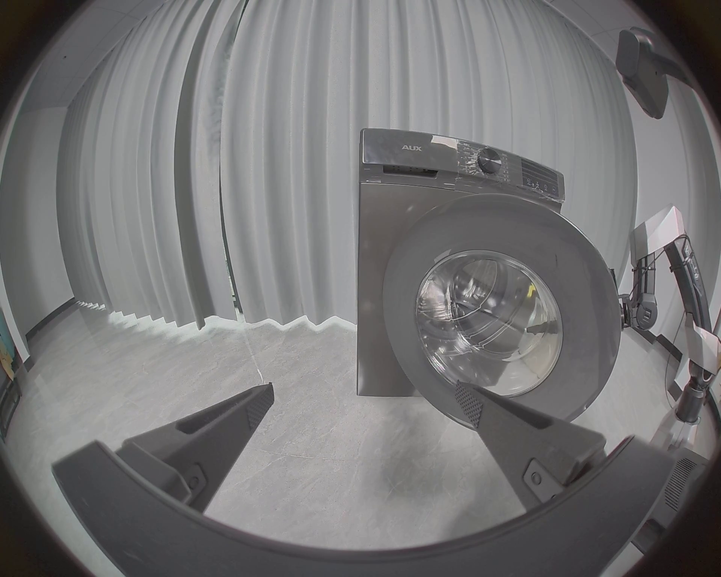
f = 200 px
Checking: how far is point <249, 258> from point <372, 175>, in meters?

Roughly 0.848m in a straight line.

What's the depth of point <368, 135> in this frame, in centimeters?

It's 34.8cm away.

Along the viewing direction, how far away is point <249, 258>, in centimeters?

About 95.9cm.

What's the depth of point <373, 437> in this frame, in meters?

Point <373, 437> sits about 0.536m away.

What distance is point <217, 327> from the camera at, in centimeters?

Depth: 103.8cm.

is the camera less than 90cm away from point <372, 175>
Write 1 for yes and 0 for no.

1

